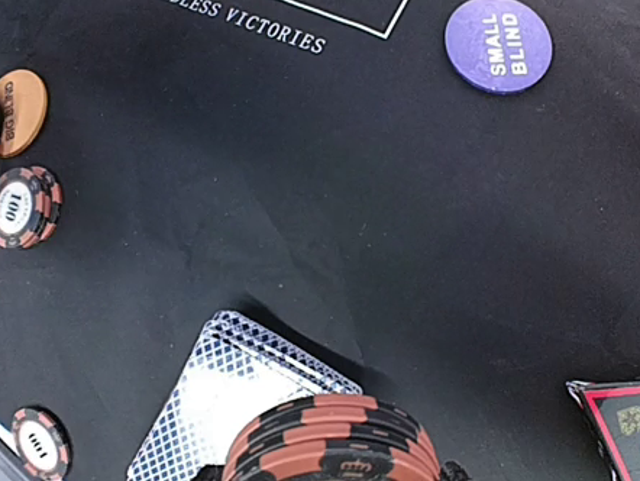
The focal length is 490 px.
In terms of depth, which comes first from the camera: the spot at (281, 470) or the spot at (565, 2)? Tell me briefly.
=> Pretty sure it's the spot at (281, 470).
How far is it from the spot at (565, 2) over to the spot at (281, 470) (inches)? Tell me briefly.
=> About 8.7 inches, straight-line.
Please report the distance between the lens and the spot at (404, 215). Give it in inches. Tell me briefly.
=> The depth is 7.5 inches.
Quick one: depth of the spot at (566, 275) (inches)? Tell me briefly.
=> Depth: 7.0 inches.
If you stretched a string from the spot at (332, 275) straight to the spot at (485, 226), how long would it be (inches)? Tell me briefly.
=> About 2.5 inches, straight-line.
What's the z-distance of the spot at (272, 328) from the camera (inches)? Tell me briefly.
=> It's about 7.6 inches away.
